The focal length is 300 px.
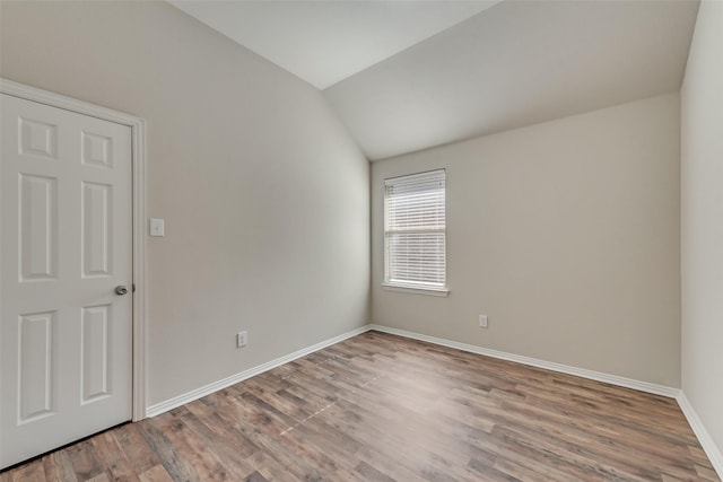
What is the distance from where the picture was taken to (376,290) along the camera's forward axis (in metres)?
4.06

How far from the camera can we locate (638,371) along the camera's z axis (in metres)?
2.38

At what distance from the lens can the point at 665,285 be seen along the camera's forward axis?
2285mm

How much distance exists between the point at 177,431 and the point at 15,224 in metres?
1.48

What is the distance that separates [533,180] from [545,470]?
2.29 metres

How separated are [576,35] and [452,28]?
863 mm

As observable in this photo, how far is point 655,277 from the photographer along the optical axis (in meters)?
2.32

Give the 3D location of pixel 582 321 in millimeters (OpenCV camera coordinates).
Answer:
(1917, 696, 2615)

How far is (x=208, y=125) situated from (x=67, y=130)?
0.84 m

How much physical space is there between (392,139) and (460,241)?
56.2 inches

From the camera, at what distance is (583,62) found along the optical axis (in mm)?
2270

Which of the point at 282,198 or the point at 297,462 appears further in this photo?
the point at 282,198

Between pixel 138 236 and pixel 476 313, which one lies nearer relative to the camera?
pixel 138 236

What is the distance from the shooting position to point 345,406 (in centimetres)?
216

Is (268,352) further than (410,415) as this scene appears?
Yes

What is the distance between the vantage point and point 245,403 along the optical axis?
87.0 inches

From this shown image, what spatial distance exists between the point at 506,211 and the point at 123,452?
11.2 ft

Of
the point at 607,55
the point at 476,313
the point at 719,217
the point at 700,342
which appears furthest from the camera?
the point at 476,313

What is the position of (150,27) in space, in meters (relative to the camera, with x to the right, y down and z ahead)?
(-1.43, -1.45, 2.05)

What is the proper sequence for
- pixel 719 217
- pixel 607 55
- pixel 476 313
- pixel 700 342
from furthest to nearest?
pixel 476 313
pixel 607 55
pixel 700 342
pixel 719 217

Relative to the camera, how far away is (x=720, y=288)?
1.47 metres

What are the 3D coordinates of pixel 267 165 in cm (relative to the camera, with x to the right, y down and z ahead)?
(-87, -70, 278)

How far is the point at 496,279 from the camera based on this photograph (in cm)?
308
